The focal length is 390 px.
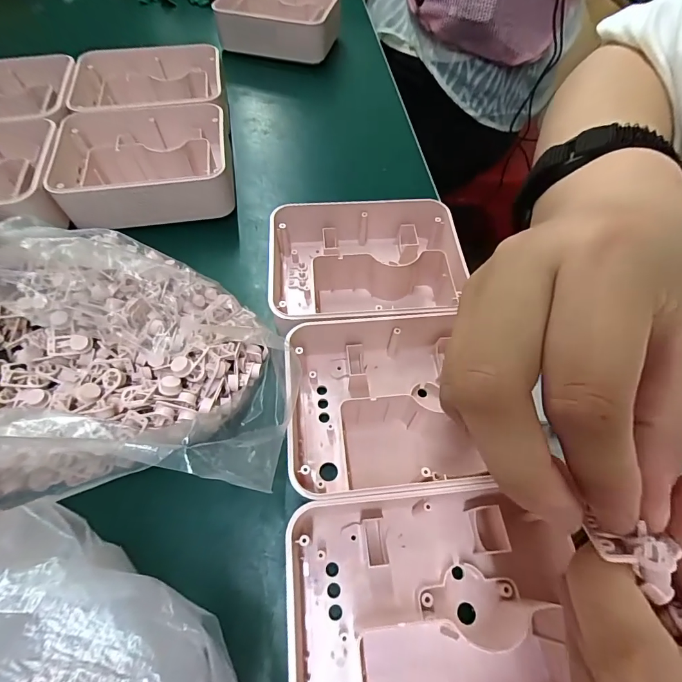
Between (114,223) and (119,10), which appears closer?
(114,223)

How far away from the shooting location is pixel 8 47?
1.708 ft

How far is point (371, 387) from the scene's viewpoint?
24.8 cm

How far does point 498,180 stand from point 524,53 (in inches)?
9.72

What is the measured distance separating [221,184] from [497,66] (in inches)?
21.64

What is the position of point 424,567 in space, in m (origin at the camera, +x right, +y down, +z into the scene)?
(0.043, 0.117, 0.200)

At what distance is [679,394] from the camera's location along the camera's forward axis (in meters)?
0.10

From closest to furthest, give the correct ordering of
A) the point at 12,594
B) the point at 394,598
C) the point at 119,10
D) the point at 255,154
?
the point at 12,594, the point at 394,598, the point at 255,154, the point at 119,10

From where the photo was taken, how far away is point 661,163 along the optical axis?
5.86 inches

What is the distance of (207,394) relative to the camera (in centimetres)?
22.3

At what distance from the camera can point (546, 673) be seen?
7.21 inches

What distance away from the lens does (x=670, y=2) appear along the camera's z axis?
203 millimetres

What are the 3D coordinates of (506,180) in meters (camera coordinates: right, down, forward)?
(0.338, -0.327, 0.790)

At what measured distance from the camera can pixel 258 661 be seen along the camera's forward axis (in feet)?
0.61

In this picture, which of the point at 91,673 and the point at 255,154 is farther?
the point at 255,154

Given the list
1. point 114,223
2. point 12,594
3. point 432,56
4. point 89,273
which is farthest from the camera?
point 432,56

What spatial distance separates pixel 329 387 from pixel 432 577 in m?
0.12

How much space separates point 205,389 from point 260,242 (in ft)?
0.45

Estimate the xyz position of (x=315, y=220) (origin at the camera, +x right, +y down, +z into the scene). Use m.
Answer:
(-0.019, -0.090, 0.288)

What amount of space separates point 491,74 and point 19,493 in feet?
2.50

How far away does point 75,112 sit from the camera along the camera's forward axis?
1.042ft

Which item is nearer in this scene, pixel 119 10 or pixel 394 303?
pixel 394 303
